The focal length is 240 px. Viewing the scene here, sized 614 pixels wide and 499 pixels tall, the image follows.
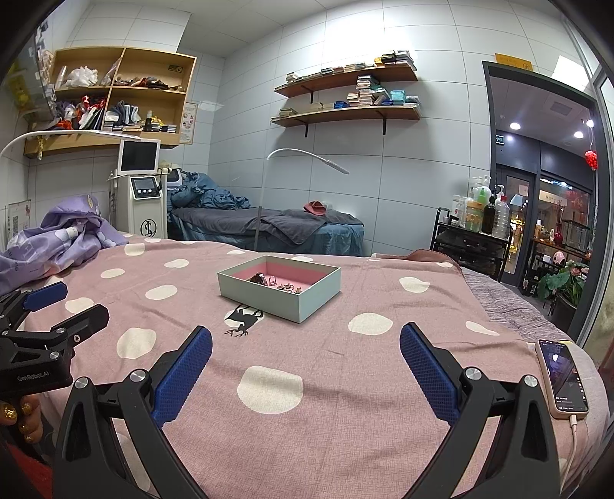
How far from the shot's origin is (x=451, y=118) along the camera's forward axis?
107.8 centimetres

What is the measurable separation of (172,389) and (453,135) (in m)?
1.63

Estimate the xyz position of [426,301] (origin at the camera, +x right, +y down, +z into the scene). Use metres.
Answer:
(0.227, 0.081, 0.400)

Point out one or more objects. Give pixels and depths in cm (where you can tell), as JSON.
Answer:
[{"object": "bottle cart", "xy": [472, 230], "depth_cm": 78.2}, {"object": "treatment machine", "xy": [139, 200], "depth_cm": 126.8}, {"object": "cable", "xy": [573, 427]}]

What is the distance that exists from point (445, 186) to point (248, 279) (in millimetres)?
1317

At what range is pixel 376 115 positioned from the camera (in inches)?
52.71

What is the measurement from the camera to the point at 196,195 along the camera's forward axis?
1940mm

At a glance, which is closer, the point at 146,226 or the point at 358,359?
the point at 358,359

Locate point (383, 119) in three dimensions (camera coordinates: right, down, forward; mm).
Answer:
(532, -959, 1368)

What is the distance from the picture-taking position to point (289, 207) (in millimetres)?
2037

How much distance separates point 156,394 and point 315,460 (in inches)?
5.71

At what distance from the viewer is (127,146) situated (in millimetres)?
1199

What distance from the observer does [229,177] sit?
2551 millimetres

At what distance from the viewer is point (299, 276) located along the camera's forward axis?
52.2 cm

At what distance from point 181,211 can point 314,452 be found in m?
2.10

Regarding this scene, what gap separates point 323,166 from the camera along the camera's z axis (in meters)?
1.75

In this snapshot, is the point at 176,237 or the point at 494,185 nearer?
the point at 494,185

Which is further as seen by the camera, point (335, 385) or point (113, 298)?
point (113, 298)
